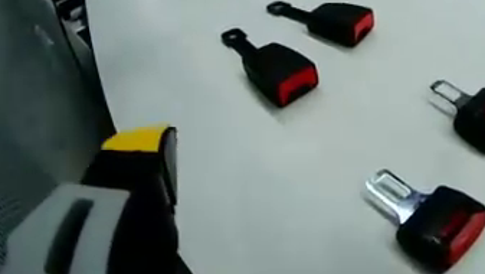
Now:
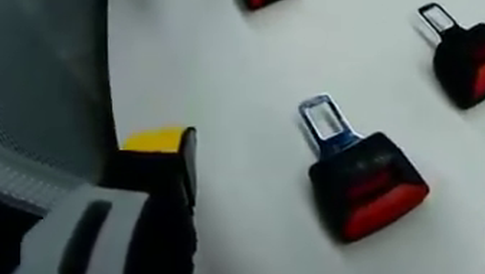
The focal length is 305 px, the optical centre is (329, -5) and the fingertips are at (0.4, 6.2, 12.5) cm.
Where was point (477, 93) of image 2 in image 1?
out of view
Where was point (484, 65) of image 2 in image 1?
out of view
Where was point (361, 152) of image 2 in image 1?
[438, 202]
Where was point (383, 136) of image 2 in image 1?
[445, 187]
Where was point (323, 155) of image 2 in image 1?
[402, 215]
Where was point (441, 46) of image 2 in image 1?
[457, 113]
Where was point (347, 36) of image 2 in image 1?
[376, 119]
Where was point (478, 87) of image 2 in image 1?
out of view
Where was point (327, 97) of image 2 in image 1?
[386, 170]
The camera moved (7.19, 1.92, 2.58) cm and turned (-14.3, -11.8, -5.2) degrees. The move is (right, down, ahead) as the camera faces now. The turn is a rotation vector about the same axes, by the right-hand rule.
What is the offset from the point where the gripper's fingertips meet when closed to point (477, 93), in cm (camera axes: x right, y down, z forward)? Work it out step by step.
In image 1: out of view, so can't triangulate
Depth ~ 16.1 cm
Right of the camera ~ 8.8 cm
Down from the camera ~ 5.8 cm
Offset = (right, down, depth) - fingertips = (8.8, 5.8, 16.1) - (0.4, 6.2, 12.5) = (8.4, -0.4, 3.6) cm
Between the fingers? no
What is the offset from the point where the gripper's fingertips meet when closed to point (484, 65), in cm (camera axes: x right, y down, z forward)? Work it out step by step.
In image 1: out of view, so can't triangulate
Depth ~ 16.1 cm
Right of the camera ~ 9.2 cm
Down from the camera ~ 4.1 cm
Offset = (right, down, depth) - fingertips = (9.2, 4.1, 16.1) - (0.4, 6.2, 12.5) = (8.8, -2.1, 3.6) cm
Between the fingers? no
